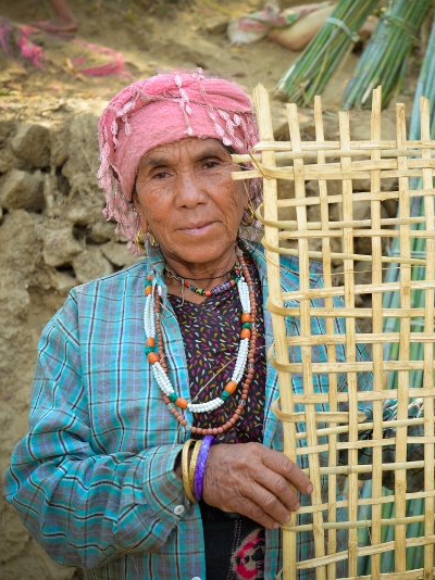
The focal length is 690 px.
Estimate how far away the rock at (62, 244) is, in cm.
279.3
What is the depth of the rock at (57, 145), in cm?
288.9
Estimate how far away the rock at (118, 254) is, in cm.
285.0
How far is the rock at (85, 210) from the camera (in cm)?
286.5
